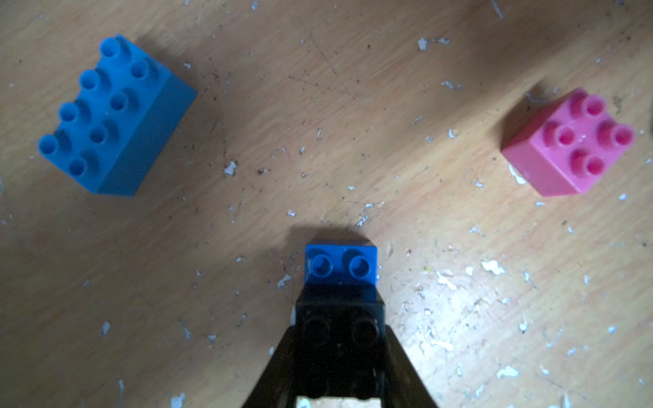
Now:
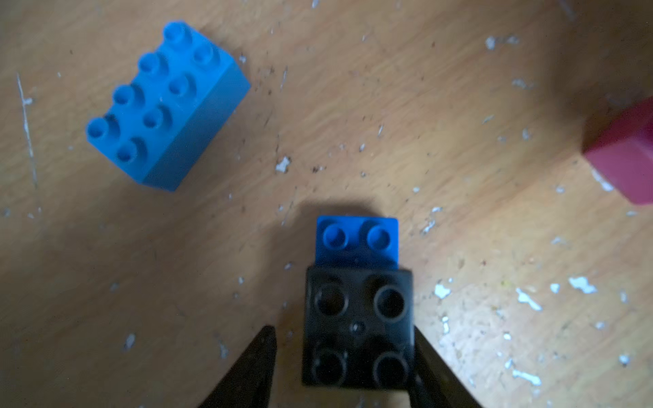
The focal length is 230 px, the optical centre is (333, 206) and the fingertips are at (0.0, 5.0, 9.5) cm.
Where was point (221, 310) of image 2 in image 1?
[182, 299]
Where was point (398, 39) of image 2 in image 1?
[335, 41]
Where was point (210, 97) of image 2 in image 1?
[152, 110]
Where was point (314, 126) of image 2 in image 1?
[258, 130]
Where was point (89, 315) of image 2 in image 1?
[67, 307]
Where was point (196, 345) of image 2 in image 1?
[163, 329]
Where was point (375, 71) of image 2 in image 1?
[314, 74]
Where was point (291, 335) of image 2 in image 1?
[245, 318]
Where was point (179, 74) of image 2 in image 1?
[120, 90]
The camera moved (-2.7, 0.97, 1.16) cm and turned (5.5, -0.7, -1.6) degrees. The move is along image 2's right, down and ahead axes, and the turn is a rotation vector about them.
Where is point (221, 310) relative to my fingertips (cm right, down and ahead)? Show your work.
Match in image 1: (182, 299)
Lens distortion: small
Corrected for the turn = (182, 299) rotated by (-5.5, 0.7, 1.6) degrees = (177, 320)
Disparity in x = 177 - 221 = -44 px
Pixels from centre = 177 - 333 = -156 px
Depth = (focal length · move right - pixels from centre · move ahead) / disparity = (230 · (-2.7) - (-156) · 1.16) / (-44) = (-621 - (-180.96)) / (-44) = -440.04 / (-44) = 10.0 cm
Right of the camera ≈ -4.9 cm
Down from the camera ≈ 4.3 cm
From the fingertips = (right, down, depth) - fingertips = (-4.9, 4.3, 10.0) - (0.0, 5.0, 9.5) = (-4.9, -0.7, 0.5) cm
Between the fingers? maybe
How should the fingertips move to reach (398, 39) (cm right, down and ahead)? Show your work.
Match in image 1: (335, 41)
Lens distortion: small
Corrected for the turn = (335, 41) rotated by (-5.5, 0.7, 1.6) degrees = (342, 72)
Disparity in x = 342 - 398 = -56 px
Pixels from centre = 342 - 333 = 9 px
Depth = (focal length · move right - pixels from centre · move ahead) / disparity = (230 · (-2.7) - 9 · 1.16) / (-56) = (-621 - 10.44) / (-56) = -631.44 / (-56) = 11.3 cm
Right of the camera ≈ 3.2 cm
Down from the camera ≈ -7.7 cm
From the fingertips = (right, down, depth) - fingertips = (3.2, -7.7, 11.3) - (0.0, 5.0, 9.5) = (3.2, -12.7, 1.8) cm
Between the fingers? no
